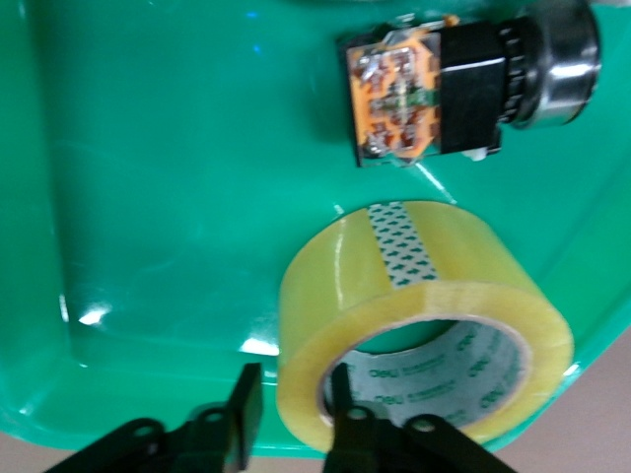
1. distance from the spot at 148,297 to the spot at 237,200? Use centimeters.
6.5 centimeters.
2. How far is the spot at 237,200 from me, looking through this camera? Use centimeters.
14.5 centimeters.
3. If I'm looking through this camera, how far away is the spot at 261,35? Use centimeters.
11.3 centimeters.
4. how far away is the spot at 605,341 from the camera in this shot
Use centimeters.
17.1 centimeters.
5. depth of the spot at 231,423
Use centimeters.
11.8 centimeters.
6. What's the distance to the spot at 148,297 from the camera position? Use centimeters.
16.9 centimeters.
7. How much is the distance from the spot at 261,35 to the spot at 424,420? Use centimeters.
12.3 centimeters.
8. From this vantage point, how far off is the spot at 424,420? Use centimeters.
11.1 centimeters.
